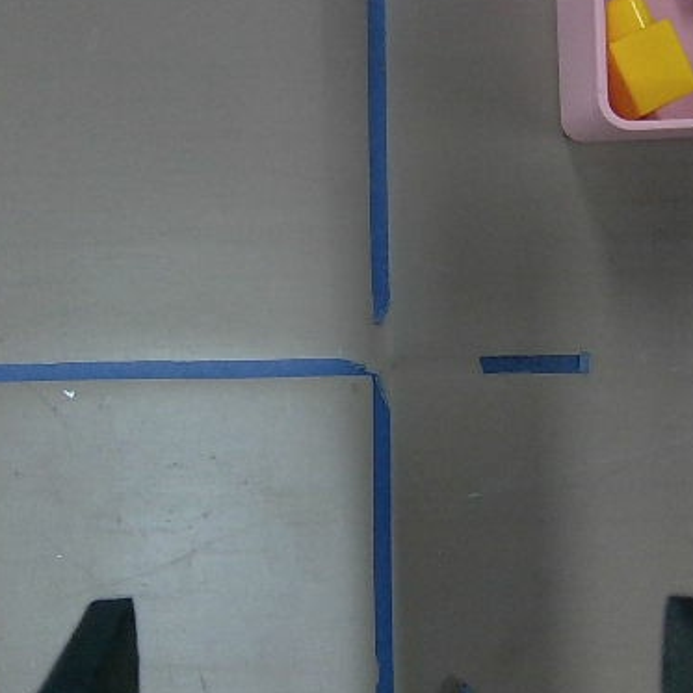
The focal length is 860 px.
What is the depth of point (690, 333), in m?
0.48
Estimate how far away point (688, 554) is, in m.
0.49
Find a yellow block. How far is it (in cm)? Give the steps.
Position in the image: (649, 56)
Endpoints: (613, 0), (661, 107)
Apparent size = √((661 - 613)² + (107 - 0)²) = 117 px
Actual size ≈ 5.8 cm
Depth = focal length · actual size / apparent size = 860 · 5.8 / 117 = 42.6 cm
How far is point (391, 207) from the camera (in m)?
0.48
